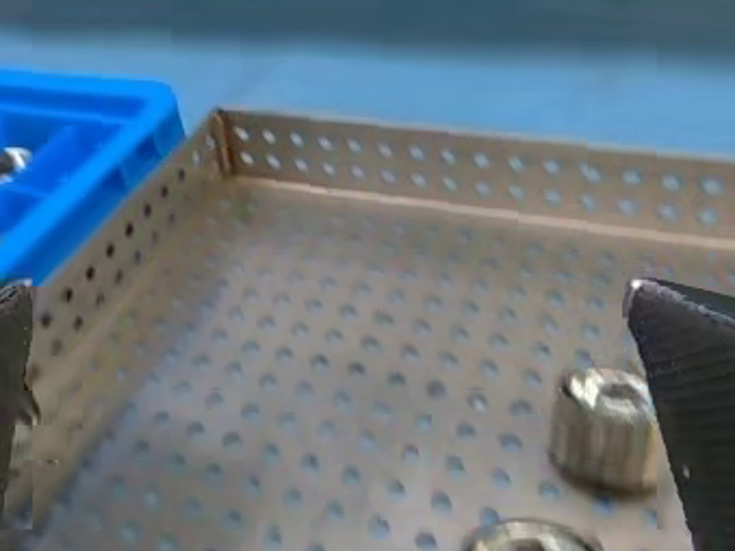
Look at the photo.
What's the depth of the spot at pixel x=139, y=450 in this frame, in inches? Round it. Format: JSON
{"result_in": 11}
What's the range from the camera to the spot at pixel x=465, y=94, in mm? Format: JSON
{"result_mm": 463}
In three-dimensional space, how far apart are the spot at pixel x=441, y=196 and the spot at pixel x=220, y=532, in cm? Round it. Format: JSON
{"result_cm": 19}
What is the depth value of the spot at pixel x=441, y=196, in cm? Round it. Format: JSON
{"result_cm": 39}
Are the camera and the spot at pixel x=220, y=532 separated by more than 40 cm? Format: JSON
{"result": false}
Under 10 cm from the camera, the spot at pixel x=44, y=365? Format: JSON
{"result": false}
